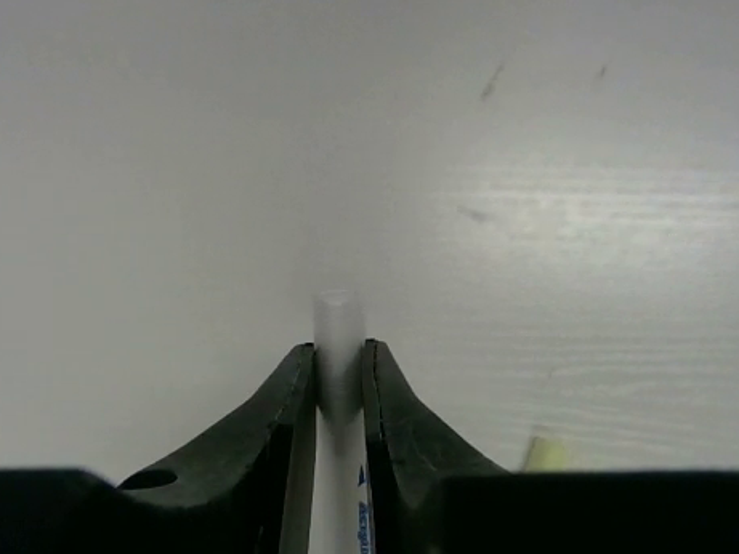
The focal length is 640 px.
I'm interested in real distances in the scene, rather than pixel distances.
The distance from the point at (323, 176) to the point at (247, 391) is 3.5 in.
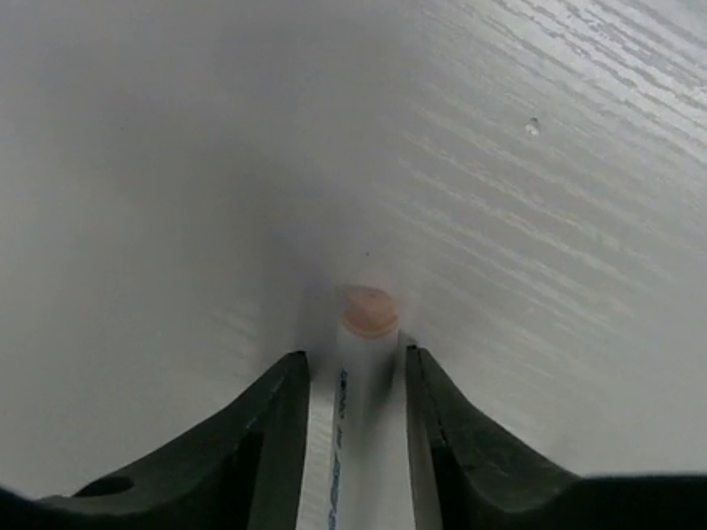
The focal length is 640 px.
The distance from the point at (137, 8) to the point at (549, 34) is 3.2 in.
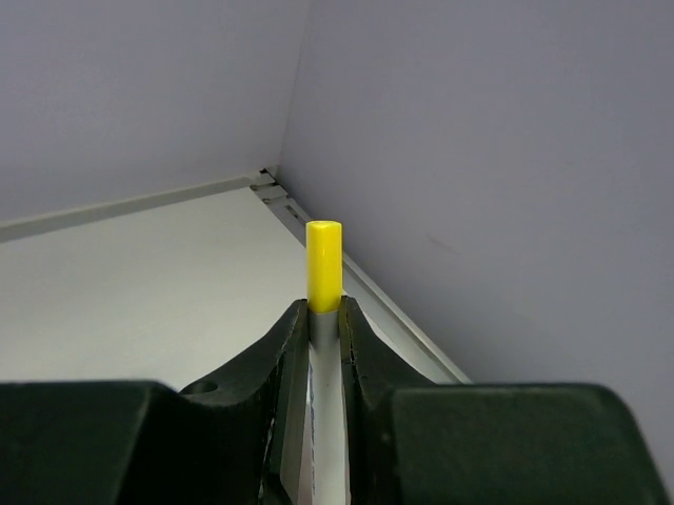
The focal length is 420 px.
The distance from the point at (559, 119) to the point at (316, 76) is 10.8 in.
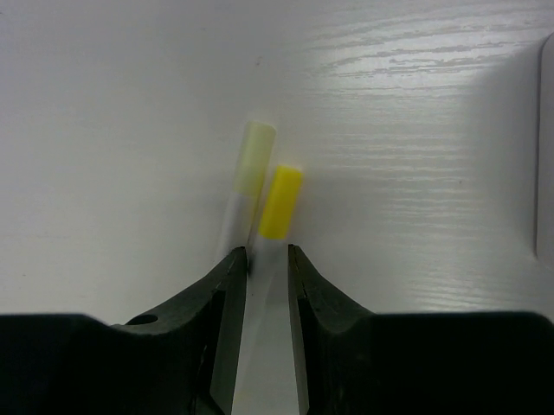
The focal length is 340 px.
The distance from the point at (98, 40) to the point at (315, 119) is 4.1 in.
